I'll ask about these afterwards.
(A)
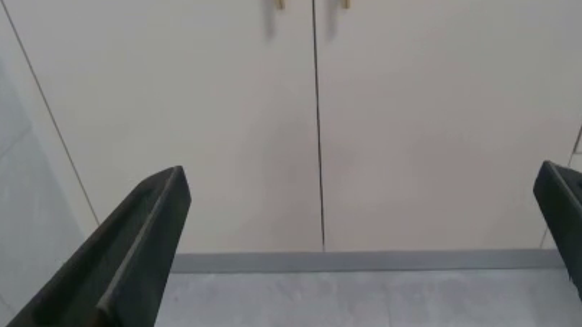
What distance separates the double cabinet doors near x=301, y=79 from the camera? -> 681 mm
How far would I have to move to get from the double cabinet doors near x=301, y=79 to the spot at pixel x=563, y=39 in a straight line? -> 364 mm
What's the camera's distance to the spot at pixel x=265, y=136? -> 739 mm
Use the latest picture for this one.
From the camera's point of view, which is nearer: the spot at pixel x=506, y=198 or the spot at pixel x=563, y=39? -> the spot at pixel x=563, y=39
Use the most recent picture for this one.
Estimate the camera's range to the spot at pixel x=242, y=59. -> 670 mm
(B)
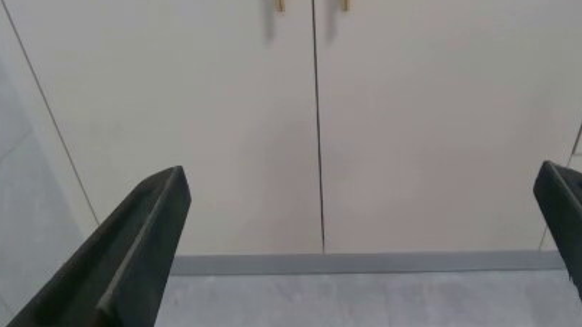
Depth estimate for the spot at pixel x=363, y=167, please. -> 762 mm
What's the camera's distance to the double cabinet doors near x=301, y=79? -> 681 mm
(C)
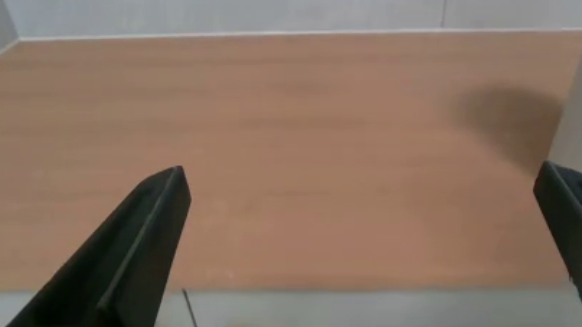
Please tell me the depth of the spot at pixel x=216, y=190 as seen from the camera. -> 470 mm
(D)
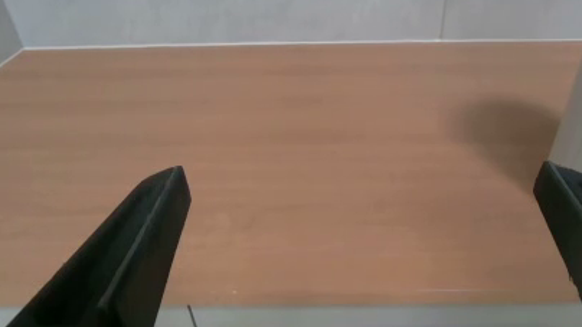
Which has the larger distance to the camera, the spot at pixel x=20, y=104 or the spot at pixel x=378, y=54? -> the spot at pixel x=378, y=54
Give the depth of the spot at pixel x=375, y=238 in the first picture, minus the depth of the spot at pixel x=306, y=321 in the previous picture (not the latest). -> 437 mm
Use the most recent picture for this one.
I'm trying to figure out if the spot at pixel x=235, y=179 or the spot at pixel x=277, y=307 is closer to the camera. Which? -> the spot at pixel x=277, y=307
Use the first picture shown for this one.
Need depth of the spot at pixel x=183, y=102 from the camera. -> 713 mm
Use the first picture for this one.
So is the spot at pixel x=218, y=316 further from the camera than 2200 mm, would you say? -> no
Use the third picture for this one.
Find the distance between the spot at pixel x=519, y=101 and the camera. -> 608 mm
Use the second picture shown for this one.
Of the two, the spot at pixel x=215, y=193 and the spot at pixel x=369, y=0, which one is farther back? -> the spot at pixel x=215, y=193
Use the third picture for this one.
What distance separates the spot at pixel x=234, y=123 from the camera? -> 592 mm
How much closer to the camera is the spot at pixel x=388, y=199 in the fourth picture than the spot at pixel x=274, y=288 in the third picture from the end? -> 479 mm
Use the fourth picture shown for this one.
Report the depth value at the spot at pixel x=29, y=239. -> 455 mm
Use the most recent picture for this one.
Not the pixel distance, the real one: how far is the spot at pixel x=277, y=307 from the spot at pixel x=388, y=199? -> 160 mm
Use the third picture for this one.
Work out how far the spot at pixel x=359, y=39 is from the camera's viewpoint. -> 845 mm
